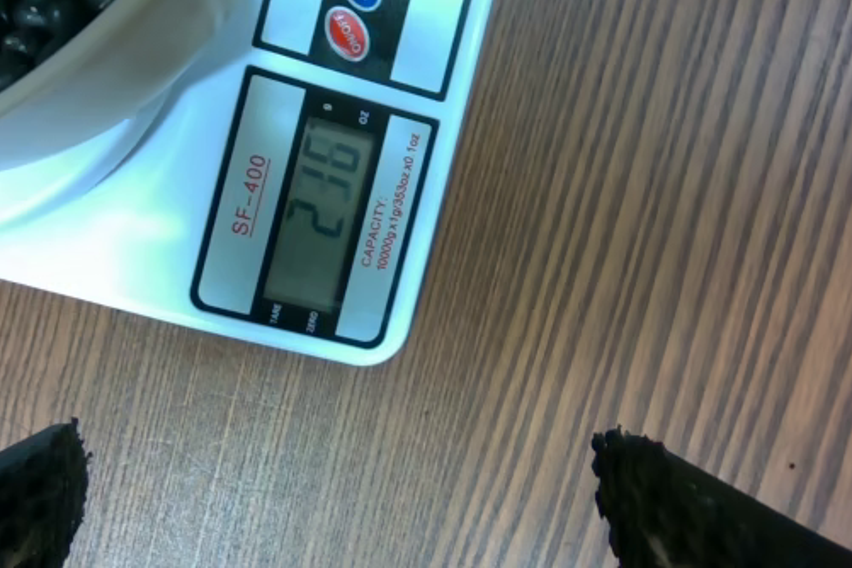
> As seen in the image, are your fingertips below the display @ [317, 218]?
Yes.
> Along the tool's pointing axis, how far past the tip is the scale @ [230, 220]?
Approximately 7.1 cm.
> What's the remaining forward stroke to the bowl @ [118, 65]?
Approximately 1.1 cm.
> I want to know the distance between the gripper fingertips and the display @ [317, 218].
Approximately 7.5 cm.
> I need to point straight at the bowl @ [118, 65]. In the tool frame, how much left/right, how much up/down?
Left 3.2 cm, up 6.3 cm.
